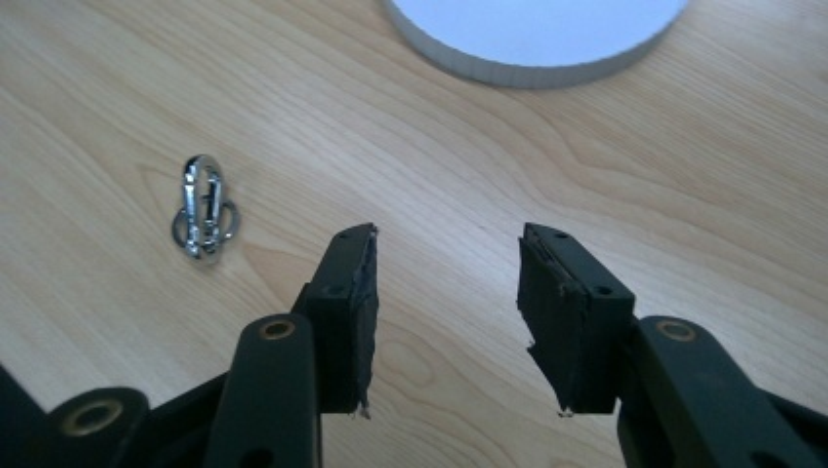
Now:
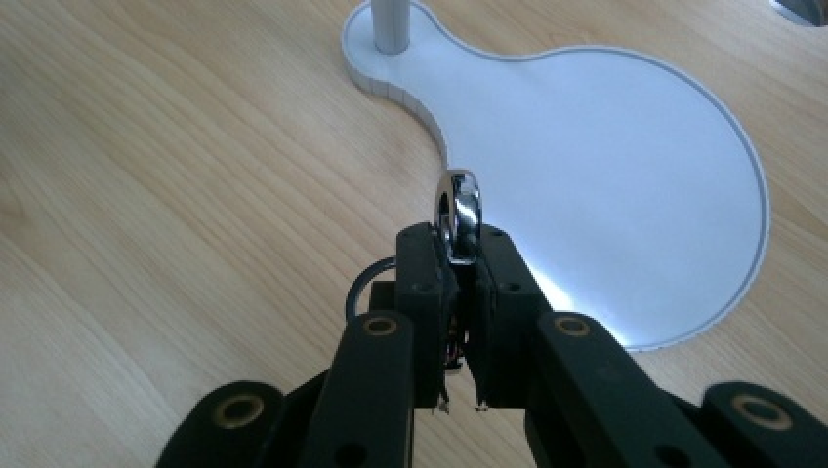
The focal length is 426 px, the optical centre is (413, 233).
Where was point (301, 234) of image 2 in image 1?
[244, 28]
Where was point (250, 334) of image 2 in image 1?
[195, 113]
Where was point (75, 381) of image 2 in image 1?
[23, 171]
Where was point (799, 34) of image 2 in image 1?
out of view
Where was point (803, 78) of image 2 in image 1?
out of view
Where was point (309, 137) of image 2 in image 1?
out of view
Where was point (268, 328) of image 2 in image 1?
[212, 106]
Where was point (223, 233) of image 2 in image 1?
[169, 36]
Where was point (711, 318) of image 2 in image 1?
[654, 32]
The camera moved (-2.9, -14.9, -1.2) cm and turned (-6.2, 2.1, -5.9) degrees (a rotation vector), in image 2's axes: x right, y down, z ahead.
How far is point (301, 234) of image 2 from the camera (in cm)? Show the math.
Match in image 1: (244, 28)
Lens distortion: small
Without the rotation = (244, 28) rotated by (6.2, -2.1, 5.9) degrees = (240, -55)
Disparity in y = -55 − 234 = -289 px
Pixels from centre = -55 − 233 = -288 px
Depth = (focal length × move down − pixels from centre × move ahead) ÷ disparity = (426 × (-14.9) − (-288) × (-1.2)) ÷ (-289) = (-6347.4 − 345.6) ÷ (-289) = -6693 ÷ (-289) = 23.2 cm
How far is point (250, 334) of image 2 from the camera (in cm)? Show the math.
Match in image 1: (195, 113)
Lens distortion: small
Without the rotation = (195, 113) rotated by (6.2, -2.1, 5.9) degrees = (182, 34)
Disparity in y = 34 − 334 = -300 px
Pixels from centre = 34 − 233 = -199 px
Depth = (focal length × move down − pixels from centre × move ahead) ÷ disparity = (426 × (-14.9) − (-199) × (-1.2)) ÷ (-300) = (-6347.4 − 238.8) ÷ (-300) = -6586.2 ÷ (-300) = 22.0 cm
